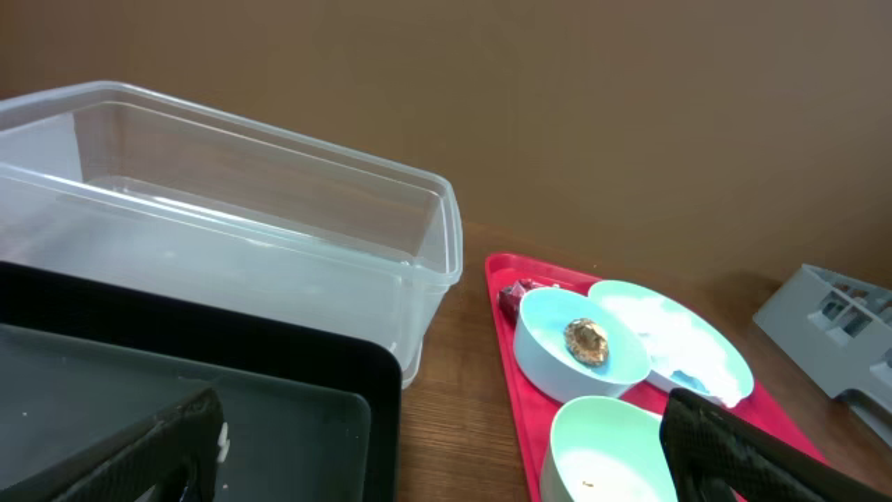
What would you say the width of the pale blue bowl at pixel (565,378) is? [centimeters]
10.6 centimeters or so.
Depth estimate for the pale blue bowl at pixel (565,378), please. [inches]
It's roughly 13.7 inches from the lens.
